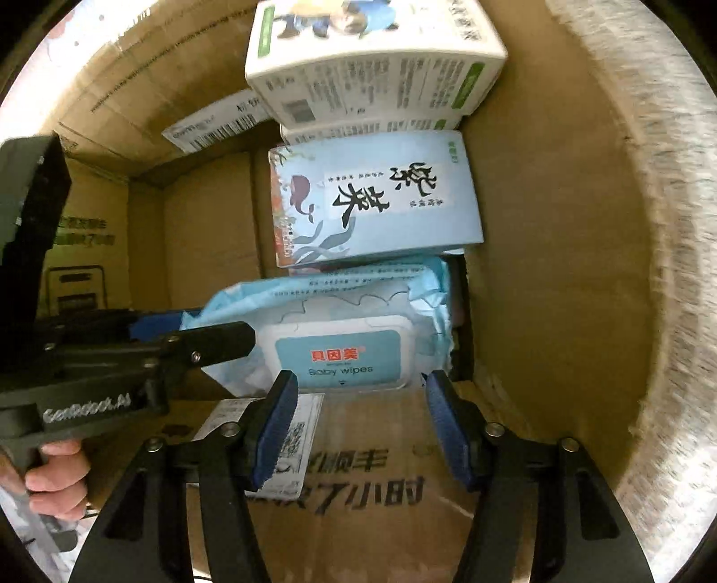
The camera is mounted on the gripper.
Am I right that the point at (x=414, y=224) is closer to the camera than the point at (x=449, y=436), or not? No
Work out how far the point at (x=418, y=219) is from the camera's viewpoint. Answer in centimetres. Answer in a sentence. I'd say 13.7 centimetres.
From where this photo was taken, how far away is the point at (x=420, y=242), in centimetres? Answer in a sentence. I'd estimate 13.7 centimetres.
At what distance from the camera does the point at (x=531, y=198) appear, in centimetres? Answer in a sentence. It's 10.0 centimetres away.
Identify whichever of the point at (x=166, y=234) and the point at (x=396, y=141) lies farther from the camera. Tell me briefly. Probably the point at (x=166, y=234).
